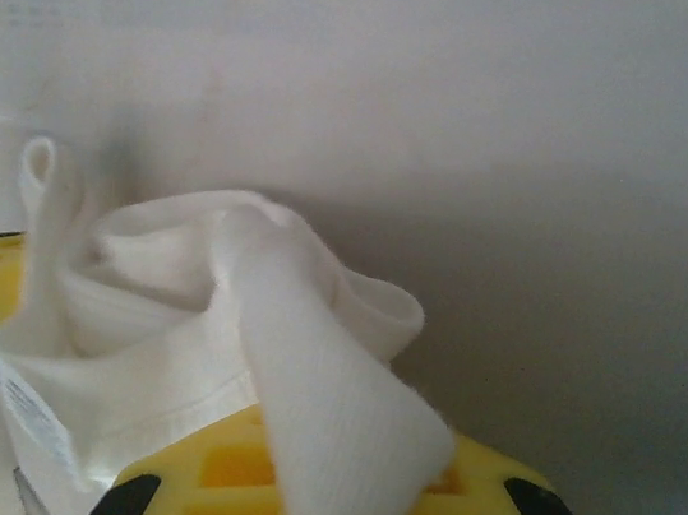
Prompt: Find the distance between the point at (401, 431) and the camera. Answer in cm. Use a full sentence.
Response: The estimated depth of the point at (401, 431) from the camera is 6.4 centimetres.

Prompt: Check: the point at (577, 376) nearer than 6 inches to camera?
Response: yes

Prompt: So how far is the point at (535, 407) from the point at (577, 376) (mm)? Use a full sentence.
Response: Measured point to point, the point at (535, 407) and the point at (577, 376) are 11 millimetres apart.

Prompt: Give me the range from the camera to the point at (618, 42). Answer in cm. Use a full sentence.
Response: The range from the camera to the point at (618, 42) is 6.6 centimetres.

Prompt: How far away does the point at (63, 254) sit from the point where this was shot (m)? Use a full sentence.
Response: The camera is separated from the point at (63, 254) by 0.140 metres.

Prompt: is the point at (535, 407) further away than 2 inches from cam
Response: yes

